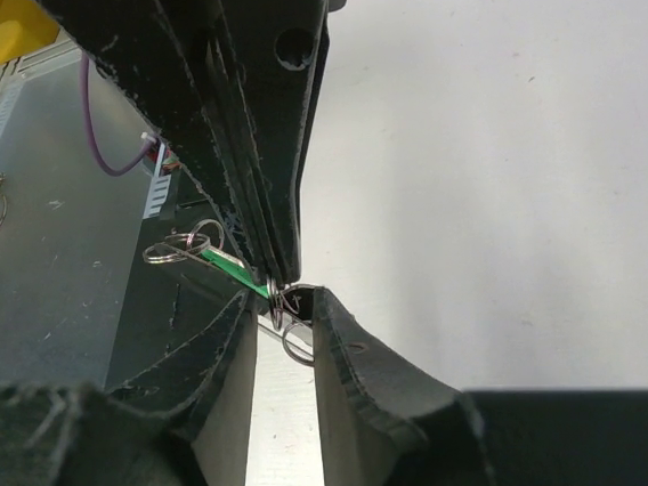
is the camera less than 4 metres away from the surface at (0, 30)
Answer yes or no. Answer: yes
What distance is the surface at (89, 134) from the camera at in m? Round it. Answer: approximately 0.64 metres
Please compare the surface at (191, 14) and the surface at (140, 144) and say which is nearer to the camera. Answer: the surface at (191, 14)
Is the gap between the camera and the surface at (201, 460) smaller than 0.1 metres? Answer yes or no. Answer: yes
depth check: the surface at (122, 34) vs the surface at (509, 103), which is farther Answer: the surface at (509, 103)
Not the pixel distance, the real one: how far is the surface at (191, 14) from the surface at (509, 103) in m? Round it. Answer: approximately 0.41 metres
